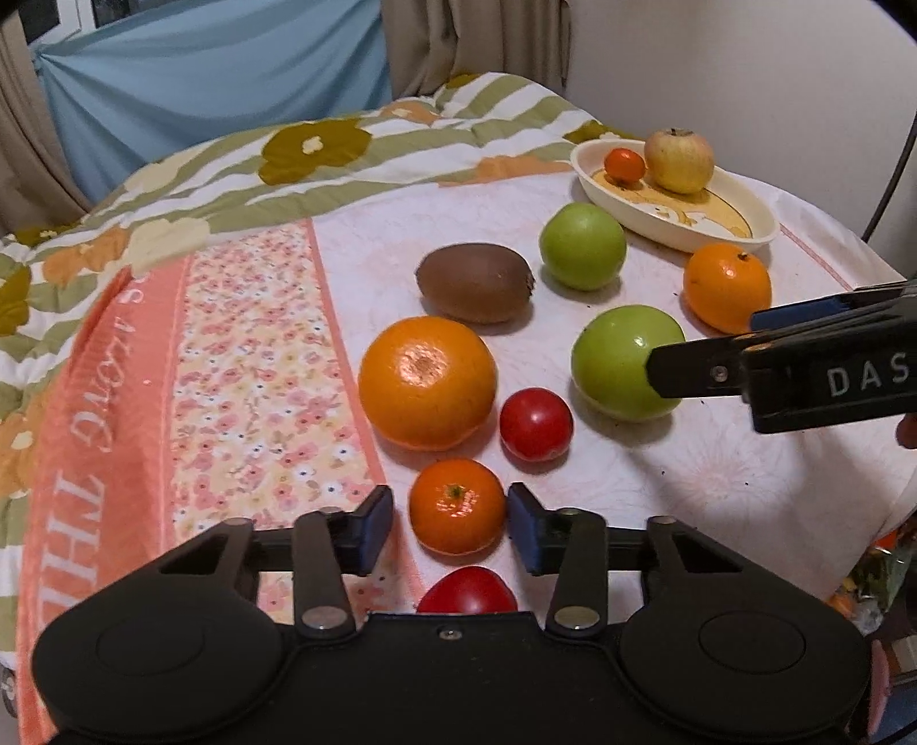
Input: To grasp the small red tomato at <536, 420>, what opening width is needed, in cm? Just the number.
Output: 3.1
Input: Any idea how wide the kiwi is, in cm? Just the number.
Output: 6.3
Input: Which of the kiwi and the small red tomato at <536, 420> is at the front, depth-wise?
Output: small red tomato
